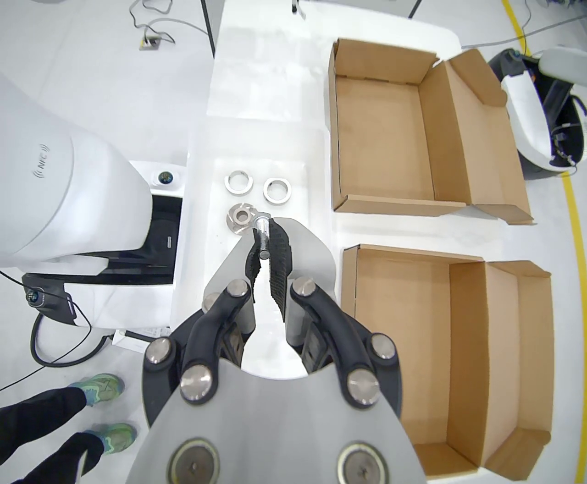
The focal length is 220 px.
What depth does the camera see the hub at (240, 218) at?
around 14.5 inches
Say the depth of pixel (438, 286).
around 15.0 inches
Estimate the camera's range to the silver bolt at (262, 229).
around 5.1 inches
